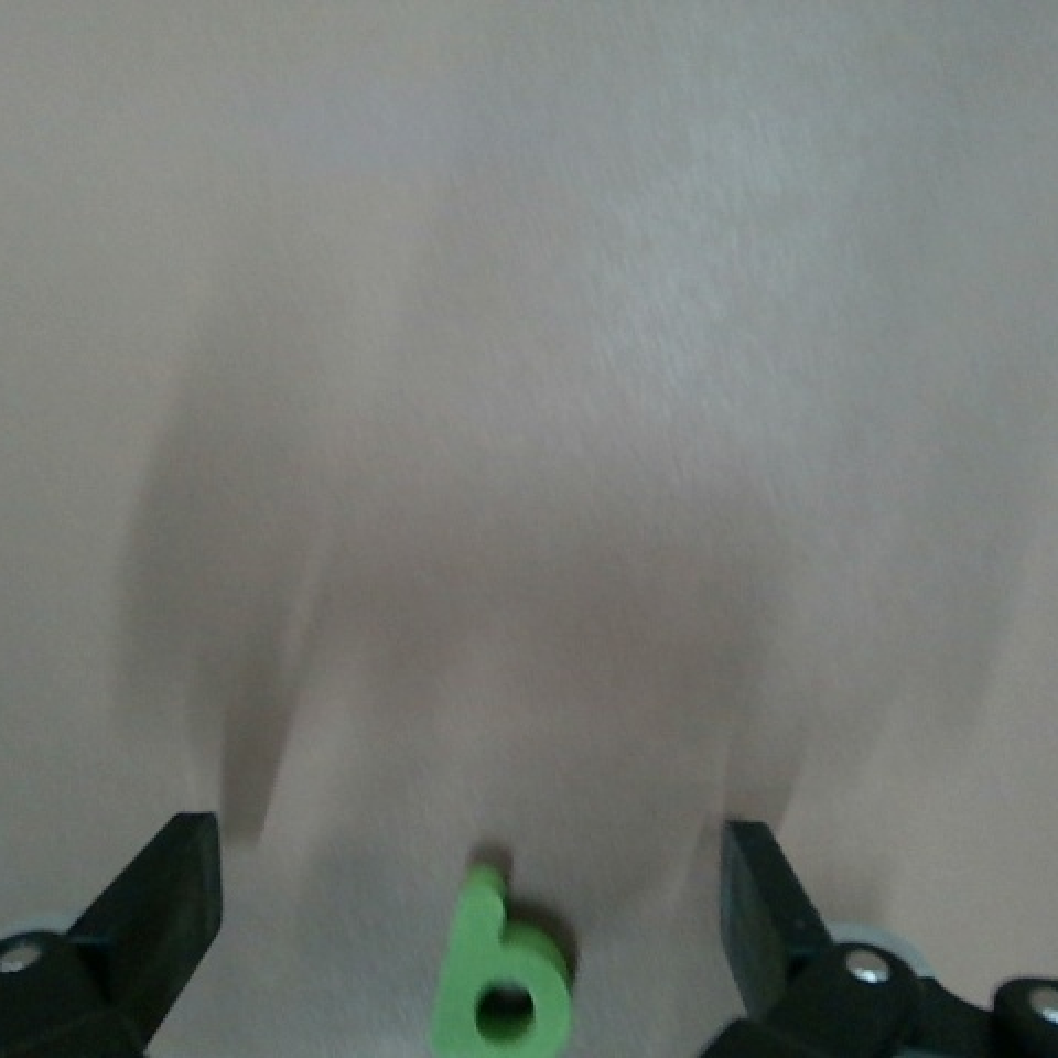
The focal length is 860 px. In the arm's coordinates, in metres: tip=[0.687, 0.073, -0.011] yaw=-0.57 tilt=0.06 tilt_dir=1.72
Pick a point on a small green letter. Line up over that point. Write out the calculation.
Small green letter: pixel (505, 992)
Spot straight below the gripper: (473, 861)
Gap right in the image ~ 0.006 m
Gap up in the image ~ -0.021 m
Image right, in the arm's axes = (cos(yaw), sin(yaw)) = (cos(-0.57), sin(-0.57)) = (0.842, -0.540)
Image up, in the arm's axes = (-sin(yaw), cos(yaw)) = (0.540, 0.842)
Move = gap right * image right + gap up * image up = 0.006 * (0.842, -0.540) + (-0.021) * (0.540, 0.842) = (-0.006, -0.021) m
Goal = tip + move = (0.687, 0.073) + (-0.006, -0.021) = (0.681, 0.052) m
Length of the move = sqrt((-0.006)**2 + (-0.021)**2) = 0.022 m
Lined up before the move (within 0.02 m)? 0.022 >= 0.02, so no
